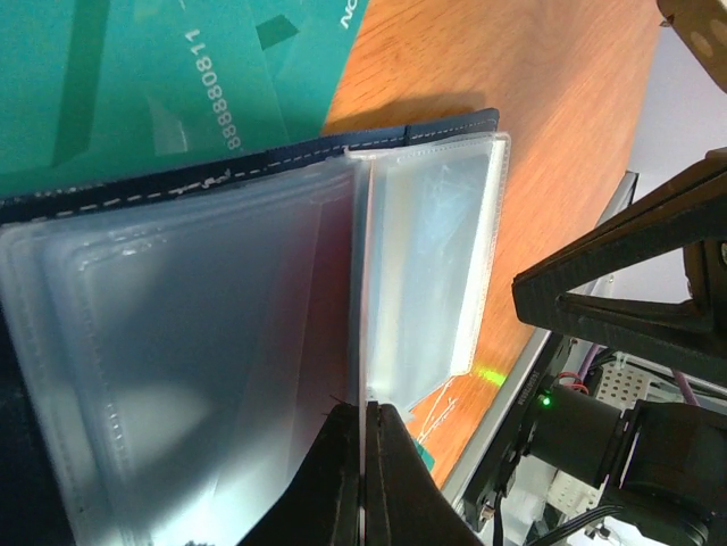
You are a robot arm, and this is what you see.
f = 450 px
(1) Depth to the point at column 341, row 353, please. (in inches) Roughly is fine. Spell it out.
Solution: four inches
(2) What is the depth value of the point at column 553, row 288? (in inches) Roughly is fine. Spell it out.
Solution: six inches
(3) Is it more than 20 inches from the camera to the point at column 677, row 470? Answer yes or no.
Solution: no
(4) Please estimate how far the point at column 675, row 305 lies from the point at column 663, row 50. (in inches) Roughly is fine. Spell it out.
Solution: fifteen inches
